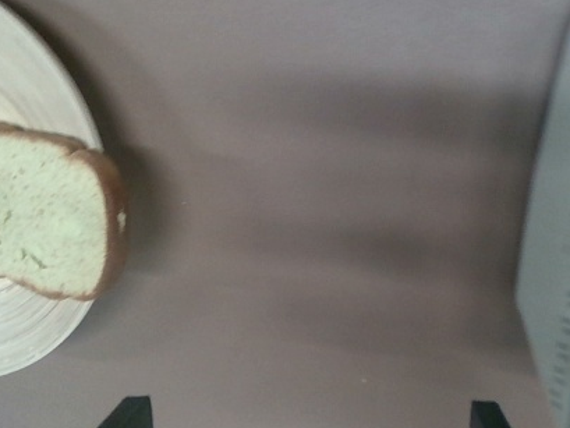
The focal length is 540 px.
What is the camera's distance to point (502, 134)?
34.5 cm

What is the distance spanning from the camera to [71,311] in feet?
1.435

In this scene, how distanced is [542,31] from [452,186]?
114mm

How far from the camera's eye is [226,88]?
0.385m

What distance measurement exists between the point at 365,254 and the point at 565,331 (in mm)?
186

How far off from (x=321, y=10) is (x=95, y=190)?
0.188 meters

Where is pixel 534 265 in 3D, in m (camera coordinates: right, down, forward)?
(0.148, 0.031, 0.305)

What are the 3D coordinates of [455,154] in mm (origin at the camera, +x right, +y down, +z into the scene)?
(116, -41, 357)

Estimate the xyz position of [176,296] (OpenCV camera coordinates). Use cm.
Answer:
(-8.7, 6.7, 45.2)

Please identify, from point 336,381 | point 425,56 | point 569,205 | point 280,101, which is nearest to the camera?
point 569,205

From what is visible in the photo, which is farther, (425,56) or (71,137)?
(71,137)

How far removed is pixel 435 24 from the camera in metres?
0.335

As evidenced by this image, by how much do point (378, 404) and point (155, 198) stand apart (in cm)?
24.4

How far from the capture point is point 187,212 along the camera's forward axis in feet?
1.396

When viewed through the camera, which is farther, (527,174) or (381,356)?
(381,356)

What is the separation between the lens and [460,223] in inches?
14.63

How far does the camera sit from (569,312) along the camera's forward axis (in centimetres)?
22.2

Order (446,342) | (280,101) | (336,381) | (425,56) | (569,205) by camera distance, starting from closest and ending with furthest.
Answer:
(569,205) < (425,56) < (280,101) < (446,342) < (336,381)

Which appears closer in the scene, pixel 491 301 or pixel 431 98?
pixel 431 98

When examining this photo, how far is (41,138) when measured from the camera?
387mm

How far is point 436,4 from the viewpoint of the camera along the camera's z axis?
33.1 centimetres

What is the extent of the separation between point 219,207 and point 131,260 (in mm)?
93

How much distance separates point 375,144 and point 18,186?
25.2cm
